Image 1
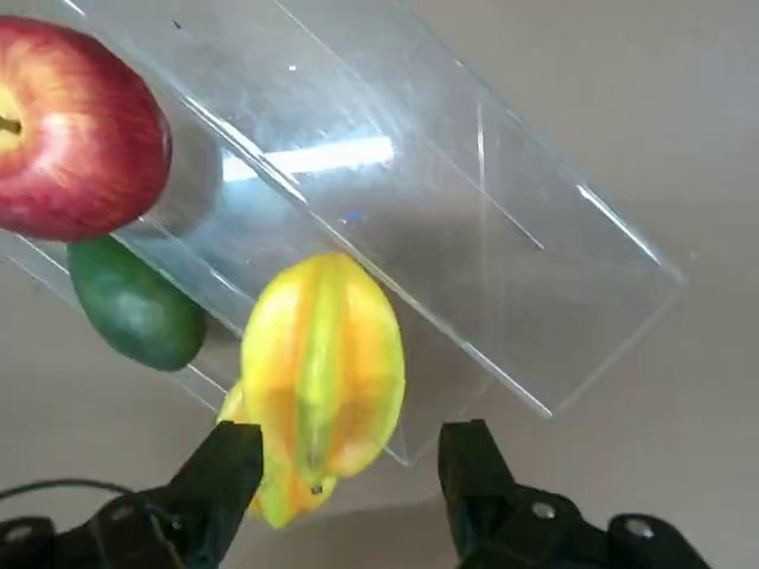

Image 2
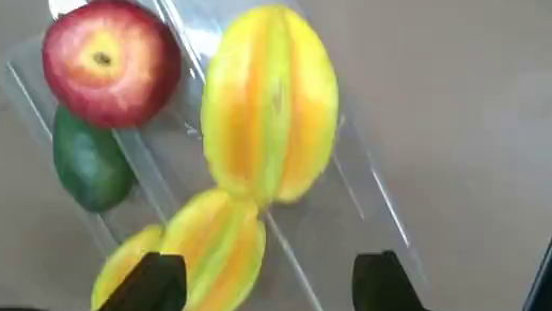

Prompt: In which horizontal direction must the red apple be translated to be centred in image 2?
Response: right

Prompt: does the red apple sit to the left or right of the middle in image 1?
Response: left

